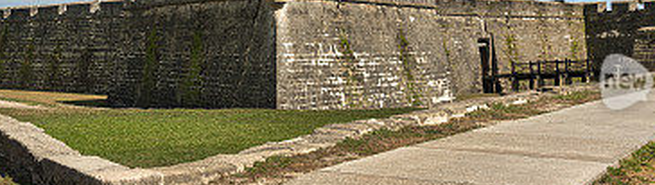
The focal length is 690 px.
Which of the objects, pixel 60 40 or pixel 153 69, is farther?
pixel 60 40

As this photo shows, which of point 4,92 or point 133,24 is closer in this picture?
point 133,24

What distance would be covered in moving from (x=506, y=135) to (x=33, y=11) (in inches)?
959

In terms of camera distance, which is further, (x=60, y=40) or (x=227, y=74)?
(x=60, y=40)

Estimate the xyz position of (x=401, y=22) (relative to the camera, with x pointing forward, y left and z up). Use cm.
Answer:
(1921, -200, 194)

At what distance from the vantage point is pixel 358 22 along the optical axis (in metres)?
17.6

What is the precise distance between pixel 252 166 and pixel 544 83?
25101 mm

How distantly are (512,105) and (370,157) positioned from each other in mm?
6317

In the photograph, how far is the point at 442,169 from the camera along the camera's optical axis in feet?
21.6

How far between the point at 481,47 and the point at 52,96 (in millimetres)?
16968

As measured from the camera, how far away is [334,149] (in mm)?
8171

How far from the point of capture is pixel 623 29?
98.5ft

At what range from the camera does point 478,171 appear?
255 inches

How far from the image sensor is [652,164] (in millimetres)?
7247

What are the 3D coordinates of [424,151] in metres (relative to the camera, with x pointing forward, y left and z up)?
(7.73, -1.06, -0.65)

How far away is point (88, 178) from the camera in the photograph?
17.3ft

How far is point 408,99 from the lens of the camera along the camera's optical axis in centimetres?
1858

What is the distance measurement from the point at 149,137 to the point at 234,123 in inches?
87.8

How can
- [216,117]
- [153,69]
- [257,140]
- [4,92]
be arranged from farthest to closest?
[4,92] > [153,69] > [216,117] > [257,140]

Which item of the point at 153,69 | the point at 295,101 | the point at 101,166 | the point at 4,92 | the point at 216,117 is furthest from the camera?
the point at 4,92

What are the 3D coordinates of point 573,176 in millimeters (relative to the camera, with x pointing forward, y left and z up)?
(6203, -2133, -735)

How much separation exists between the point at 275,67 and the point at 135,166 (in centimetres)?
873

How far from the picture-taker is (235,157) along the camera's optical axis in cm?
694
